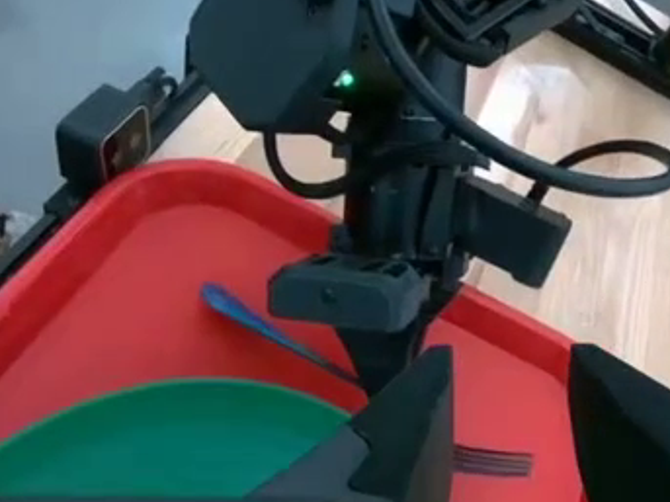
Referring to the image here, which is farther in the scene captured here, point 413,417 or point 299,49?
point 299,49

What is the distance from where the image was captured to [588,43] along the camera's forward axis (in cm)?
64.5

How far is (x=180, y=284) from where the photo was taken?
14.96 inches

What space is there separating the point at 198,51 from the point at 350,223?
97 mm

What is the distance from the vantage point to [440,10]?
236 millimetres

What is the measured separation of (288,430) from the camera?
1.052ft

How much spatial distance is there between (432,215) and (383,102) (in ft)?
0.18

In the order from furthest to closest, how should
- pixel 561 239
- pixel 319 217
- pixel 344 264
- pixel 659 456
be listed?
pixel 319 217, pixel 561 239, pixel 344 264, pixel 659 456

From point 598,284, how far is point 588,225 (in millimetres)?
59

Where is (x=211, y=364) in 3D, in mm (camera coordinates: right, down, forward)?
(-64, 61, 357)

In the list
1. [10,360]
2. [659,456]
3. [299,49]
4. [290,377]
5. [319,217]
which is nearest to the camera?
[659,456]

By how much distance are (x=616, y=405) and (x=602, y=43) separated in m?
0.66

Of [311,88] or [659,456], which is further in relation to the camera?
[311,88]

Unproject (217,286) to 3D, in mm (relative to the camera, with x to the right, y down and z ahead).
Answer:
(-65, 21, 382)

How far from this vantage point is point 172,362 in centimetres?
35.3

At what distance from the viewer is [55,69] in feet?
5.18

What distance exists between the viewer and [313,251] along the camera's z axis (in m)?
0.41

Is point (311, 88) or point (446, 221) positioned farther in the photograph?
point (446, 221)

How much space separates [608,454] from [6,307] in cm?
30.7

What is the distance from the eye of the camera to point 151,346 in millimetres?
355

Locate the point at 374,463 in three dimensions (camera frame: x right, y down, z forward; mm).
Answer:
(4, 22, 65)

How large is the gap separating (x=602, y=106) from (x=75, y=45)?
4.575 feet

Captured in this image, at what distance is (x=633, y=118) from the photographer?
1.980 ft
